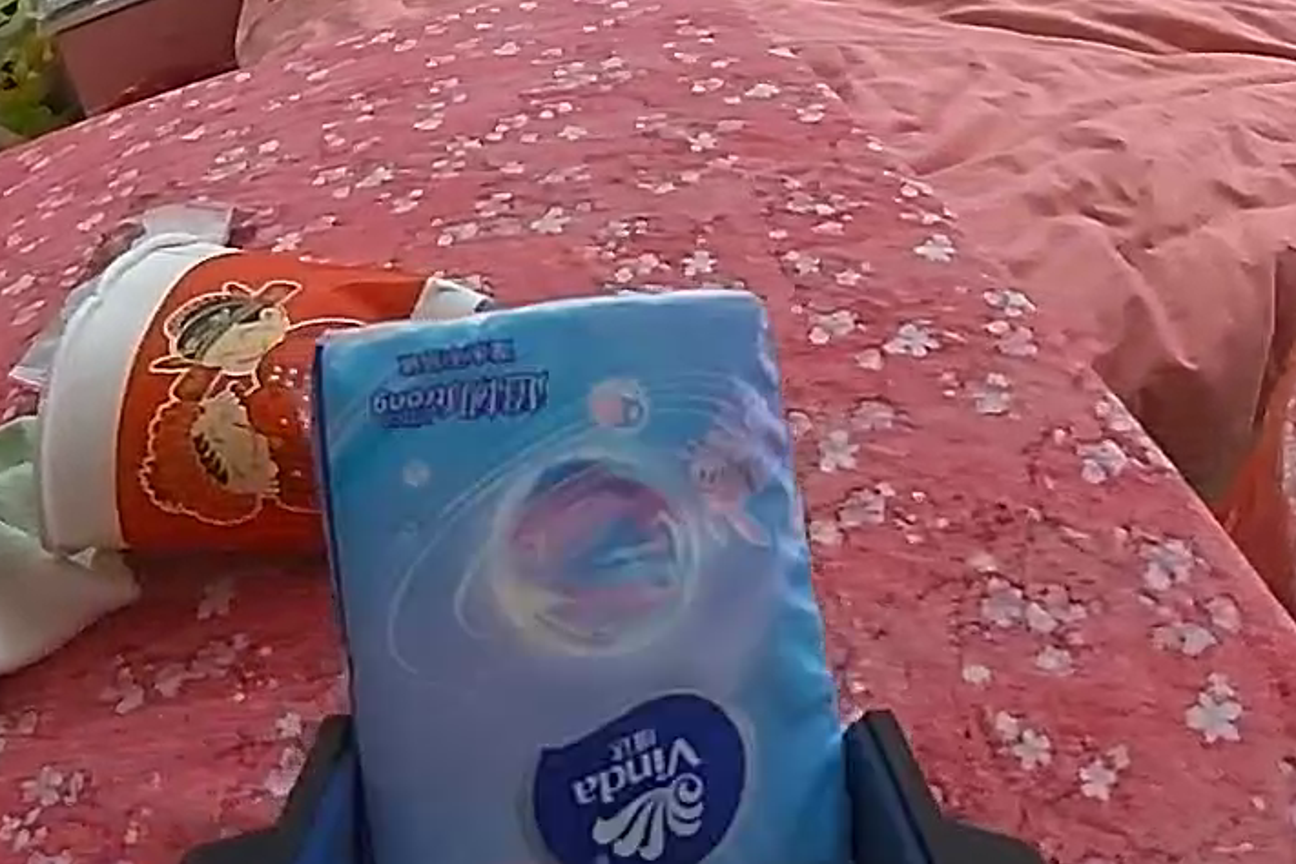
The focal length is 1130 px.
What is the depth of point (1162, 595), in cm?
18.4
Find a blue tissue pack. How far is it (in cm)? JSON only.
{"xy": [606, 637], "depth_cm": 10.9}
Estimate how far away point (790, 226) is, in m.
0.289
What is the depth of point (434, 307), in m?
0.226
